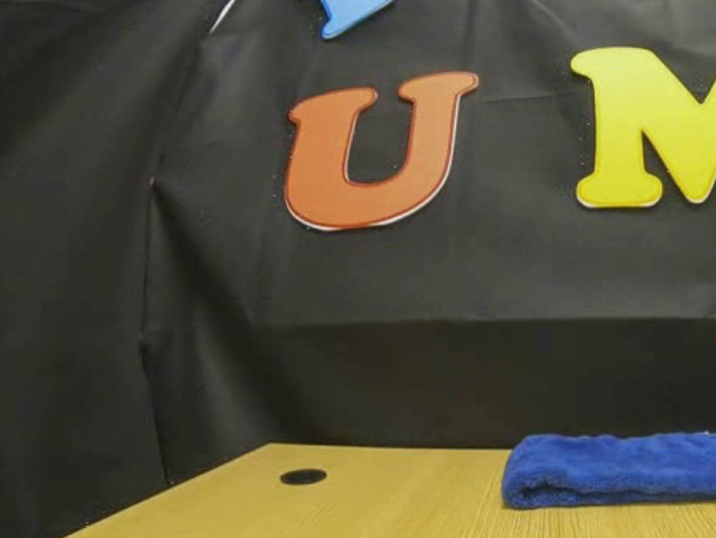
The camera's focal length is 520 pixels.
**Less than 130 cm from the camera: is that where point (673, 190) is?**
Yes

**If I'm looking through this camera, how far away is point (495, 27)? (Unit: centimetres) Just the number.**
73.0

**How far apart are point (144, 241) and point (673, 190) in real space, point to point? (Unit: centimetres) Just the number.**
82.5

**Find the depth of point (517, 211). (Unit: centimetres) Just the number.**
62.4

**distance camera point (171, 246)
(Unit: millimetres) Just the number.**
853

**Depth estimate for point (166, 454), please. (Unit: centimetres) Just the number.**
78.3

